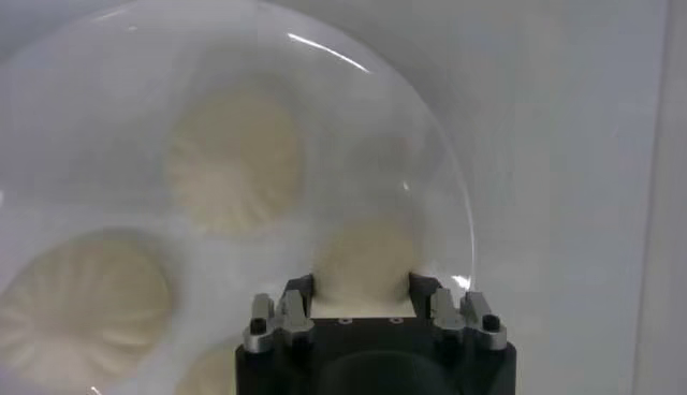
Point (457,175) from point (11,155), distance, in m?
~0.25 meters
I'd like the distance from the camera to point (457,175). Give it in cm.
Its depth is about 23 centimeters.
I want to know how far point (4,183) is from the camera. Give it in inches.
That's 7 inches.
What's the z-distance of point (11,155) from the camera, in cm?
The camera is 18 centimeters from point (11,155).
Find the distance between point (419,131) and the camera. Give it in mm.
Around 227 millimeters.
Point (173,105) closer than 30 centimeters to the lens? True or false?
true
